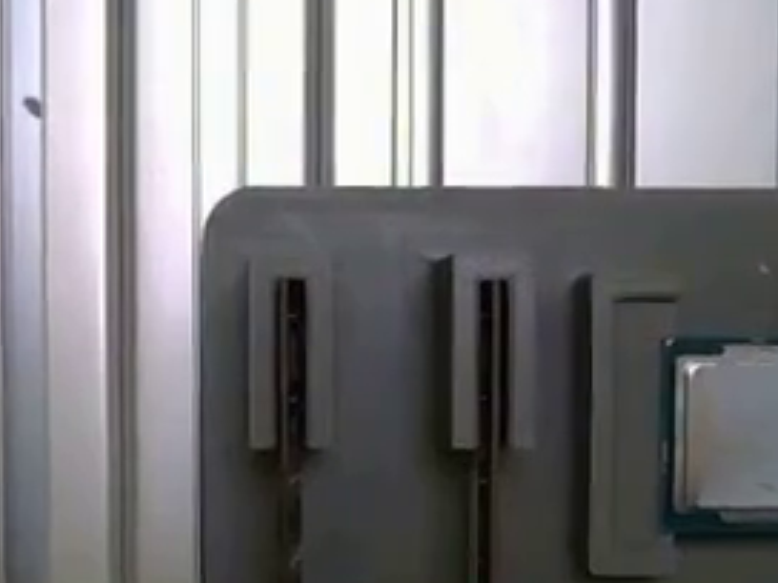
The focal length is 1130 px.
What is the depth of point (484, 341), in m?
0.21
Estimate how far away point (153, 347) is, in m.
0.23
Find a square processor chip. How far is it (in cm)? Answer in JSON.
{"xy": [756, 407], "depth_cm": 21.1}
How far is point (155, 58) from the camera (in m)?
0.23
